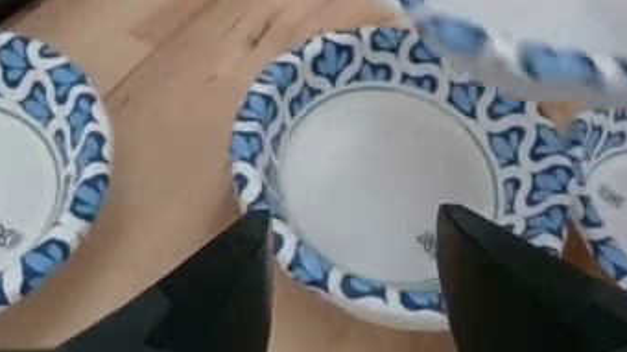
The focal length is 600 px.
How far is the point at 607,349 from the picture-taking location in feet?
0.197

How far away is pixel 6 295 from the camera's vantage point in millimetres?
253

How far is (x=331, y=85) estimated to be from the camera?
14.60 inches

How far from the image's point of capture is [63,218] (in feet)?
0.906

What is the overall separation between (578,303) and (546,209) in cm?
26.9

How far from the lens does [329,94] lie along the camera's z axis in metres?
0.371

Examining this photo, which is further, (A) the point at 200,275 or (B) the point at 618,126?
(B) the point at 618,126

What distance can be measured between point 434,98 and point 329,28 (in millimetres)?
106

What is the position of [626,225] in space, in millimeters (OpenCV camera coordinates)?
(198, 31, 386)

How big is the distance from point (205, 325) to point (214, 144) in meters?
0.305

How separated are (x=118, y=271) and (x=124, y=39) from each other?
0.559 ft

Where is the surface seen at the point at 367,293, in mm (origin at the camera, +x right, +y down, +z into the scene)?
(24, 52, 273)

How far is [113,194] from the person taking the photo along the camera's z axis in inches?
13.11

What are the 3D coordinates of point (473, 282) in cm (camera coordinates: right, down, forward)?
(2.3, 1.6, 9.0)

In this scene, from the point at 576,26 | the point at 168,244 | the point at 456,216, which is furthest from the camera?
the point at 168,244

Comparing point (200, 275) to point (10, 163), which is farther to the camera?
point (10, 163)

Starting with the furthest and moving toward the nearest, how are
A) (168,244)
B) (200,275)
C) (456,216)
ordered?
1. (168,244)
2. (456,216)
3. (200,275)

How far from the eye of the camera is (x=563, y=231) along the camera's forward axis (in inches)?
12.12

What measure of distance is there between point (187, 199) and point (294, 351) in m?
0.102

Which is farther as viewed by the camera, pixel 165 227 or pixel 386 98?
pixel 386 98

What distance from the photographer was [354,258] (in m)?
0.329

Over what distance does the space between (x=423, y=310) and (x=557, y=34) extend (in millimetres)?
144

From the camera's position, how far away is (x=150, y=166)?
1.139ft
